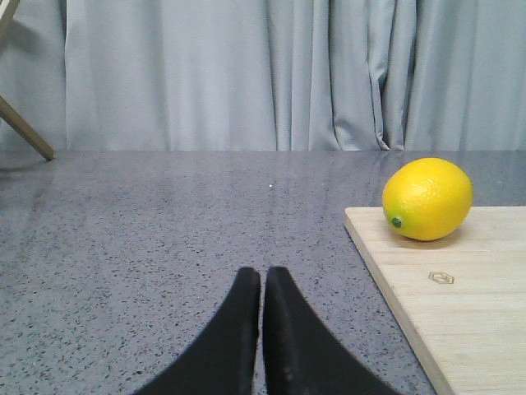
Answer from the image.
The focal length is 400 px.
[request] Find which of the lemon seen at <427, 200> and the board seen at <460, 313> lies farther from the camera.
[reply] The lemon, it's more distant.
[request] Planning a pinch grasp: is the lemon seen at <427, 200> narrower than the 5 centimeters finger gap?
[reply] Nope.
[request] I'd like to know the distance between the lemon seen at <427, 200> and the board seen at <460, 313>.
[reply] I get 94 millimeters.
